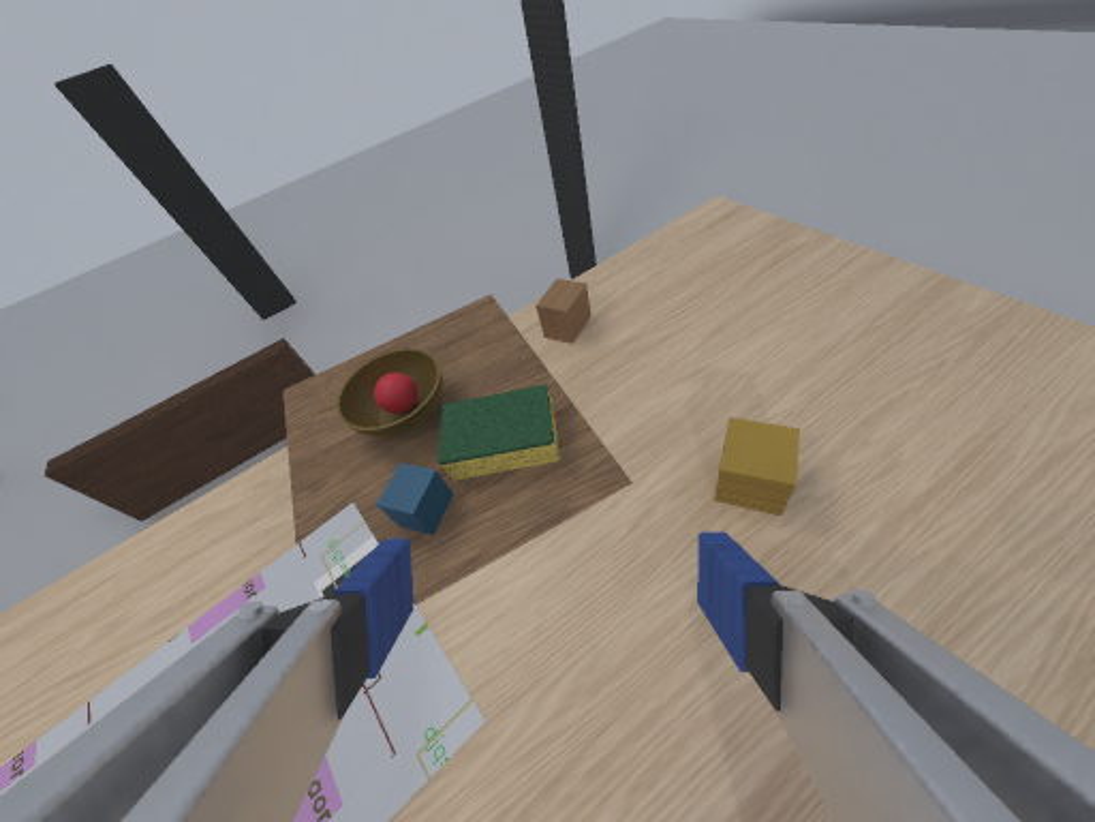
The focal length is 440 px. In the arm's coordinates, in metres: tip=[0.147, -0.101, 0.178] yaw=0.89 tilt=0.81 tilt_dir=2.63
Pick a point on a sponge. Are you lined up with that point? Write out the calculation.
Sponge: at (499, 433)
Going straight down, the gripper lands at: (605, 667)
Gap right in the picture ≈ -0.069 m
Gap up in the picture ≈ 0.165 m
Picture right, in the arm's axes = (cos(yaw), sin(yaw)) = (cos(0.89), sin(0.89)) = (0.629, 0.777)
Picture up, in the arm's axes = (-sin(yaw), cos(yaw)) = (-0.777, 0.629)
Move = gap right * picture right + gap up * picture up = -0.069 * (0.629, 0.777) + 0.165 * (-0.777, 0.629) = (-0.172, 0.050) m
Target = tip + move = (0.147, -0.101) + (-0.172, 0.050) = (-0.025, -0.051) m
Distance to move = sqrt((-0.172)^2 + 0.050^2) = 0.179 m
Lined up (within 0.02 m)? 0.179 >= 0.02, so no
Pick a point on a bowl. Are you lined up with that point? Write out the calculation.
Bowl: at (364, 405)
Going straight down, the gripper lands at: (605, 667)
Gap right in the picture ≈ -0.219 m
Gap up in the picture ≈ 0.236 m
Picture right, in the arm's axes = (cos(yaw), sin(yaw)) = (cos(0.89), sin(0.89)) = (0.629, 0.777)
Picture up, in the arm's axes = (-sin(yaw), cos(yaw)) = (-0.777, 0.629)
Move = gap right * picture right + gap up * picture up = -0.219 * (0.629, 0.777) + 0.236 * (-0.777, 0.629) = (-0.321, -0.022) m
Target = tip + move = (0.147, -0.101) + (-0.321, -0.022) = (-0.174, -0.123) m
Distance to move = sqrt((-0.321)^2 + (-0.022)^2) = 0.322 m
Lined up (within 0.02 m)? 0.322 >= 0.02, so no
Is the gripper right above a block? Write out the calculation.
Block: at (758, 465)
Going straight down, the gripper lands at: (605, 667)
Gap right in the picture ≈ 0.113 m
Gap up in the picture ≈ 0.103 m
Picture right, in the arm's axes = (cos(yaw), sin(yaw)) = (cos(0.89), sin(0.89)) = (0.629, 0.777)
Picture up, in the arm's axes = (-sin(yaw), cos(yaw)) = (-0.777, 0.629)
Move = gap right * picture right + gap up * picture up = 0.113 * (0.629, 0.777) + 0.103 * (-0.777, 0.629) = (-0.009, 0.153) m
Target = tip + move = (0.147, -0.101) + (-0.009, 0.153) = (0.138, 0.052) m
Distance to move = sqrt((-0.009)^2 + 0.153^2) = 0.153 m
Lined up (within 0.02 m)? 0.153 >= 0.02, so no
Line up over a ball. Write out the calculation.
Ball: at (396, 392)
Going straight down, the gripper lands at: (605, 667)
Gap right in the picture ≈ -0.171 m
Gap up in the picture ≈ 0.225 m
Picture right, in the arm's axes = (cos(yaw), sin(yaw)) = (cos(0.89), sin(0.89)) = (0.629, 0.777)
Picture up, in the arm's axes = (-sin(yaw), cos(yaw)) = (-0.777, 0.629)
Move = gap right * picture right + gap up * picture up = -0.171 * (0.629, 0.777) + 0.225 * (-0.777, 0.629) = (-0.282, 0.009) m
Target = tip + move = (0.147, -0.101) + (-0.282, 0.009) = (-0.135, -0.092) m
Distance to move = sqrt((-0.282)^2 + 0.009^2) = 0.282 m
Already lined up (within 0.02 m)? 0.282 >= 0.02, so no
